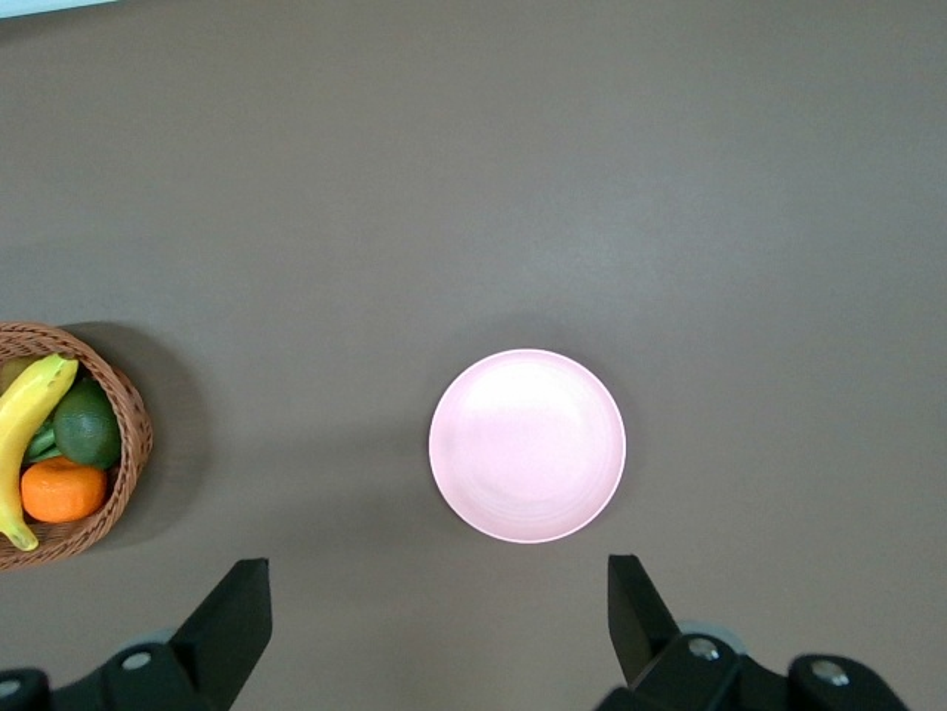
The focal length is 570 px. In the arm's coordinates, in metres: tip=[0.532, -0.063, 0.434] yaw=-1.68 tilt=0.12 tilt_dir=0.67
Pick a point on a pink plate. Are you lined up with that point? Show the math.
Pink plate: pixel (527, 430)
Spot straight below the gripper: (496, 401)
Gap right in the image ≈ 0.030 m
Gap up in the image ≈ -0.029 m
Image right, in the arm's axes = (cos(yaw), sin(yaw)) = (cos(-1.68), sin(-1.68)) = (-0.109, -0.994)
Image up, in the arm's axes = (-sin(yaw), cos(yaw)) = (0.994, -0.109)
Move = gap right × image right + gap up × image up = 0.030 × (-0.109, -0.994) + (-0.029) × (0.994, -0.109) = (-0.032, -0.027) m
Goal = tip + move = (0.532, -0.063) + (-0.032, -0.027) = (0.500, -0.090) m
Length of the move = √((-0.032)² + (-0.027)²) = 0.042 m
Lined up (within 0.02 m)? 0.042 ≥ 0.02, so no
